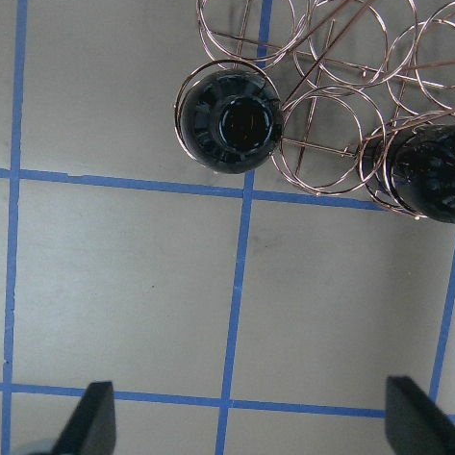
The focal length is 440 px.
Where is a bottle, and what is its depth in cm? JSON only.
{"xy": [232, 115], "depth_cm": 20.6}
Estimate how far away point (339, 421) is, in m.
0.507
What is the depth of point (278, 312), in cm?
48.7
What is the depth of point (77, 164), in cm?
46.0
